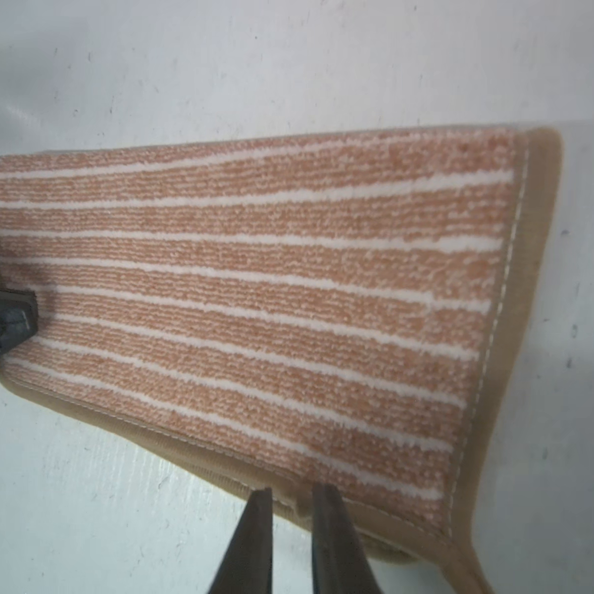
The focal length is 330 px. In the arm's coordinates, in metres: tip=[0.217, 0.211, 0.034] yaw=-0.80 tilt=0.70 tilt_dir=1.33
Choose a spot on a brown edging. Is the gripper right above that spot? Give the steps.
Brown edging: pixel (400, 539)
Spot straight below the gripper: (289, 475)
Error right in the picture ≈ 0.033 m
Error up in the picture ≈ -0.011 m
Picture right, in the arm's axes = (cos(yaw), sin(yaw)) = (cos(-0.80), sin(-0.80)) = (0.697, -0.717)
Picture up, in the arm's axes = (-sin(yaw), cos(yaw)) = (0.717, 0.697)
Move = error right × picture right + error up × picture up = 0.033 × (0.697, -0.717) + (-0.011) × (0.717, 0.697) = (0.015, -0.031) m
Goal = tip + move = (0.217, 0.211) + (0.015, -0.031) = (0.232, 0.180) m
Length of the move = √(0.015² + (-0.031)²) = 0.034 m
Lined up (within 0.02 m)? 0.034 ≥ 0.02, so no
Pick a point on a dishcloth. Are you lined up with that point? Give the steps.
Dishcloth: pixel (284, 293)
Spot straight below the gripper: (289, 475)
Error right in the picture ≈ -0.001 m
Error up in the picture ≈ 0.057 m
Picture right, in the arm's axes = (cos(yaw), sin(yaw)) = (cos(-0.80), sin(-0.80)) = (0.697, -0.717)
Picture up, in the arm's axes = (-sin(yaw), cos(yaw)) = (0.717, 0.697)
Move = error right × picture right + error up × picture up = -0.001 × (0.697, -0.717) + 0.057 × (0.717, 0.697) = (0.040, 0.040) m
Goal = tip + move = (0.217, 0.211) + (0.040, 0.040) = (0.257, 0.251) m
Length of the move = √(0.040² + 0.040²) = 0.057 m
Lined up (within 0.02 m)? 0.057 ≥ 0.02, so no
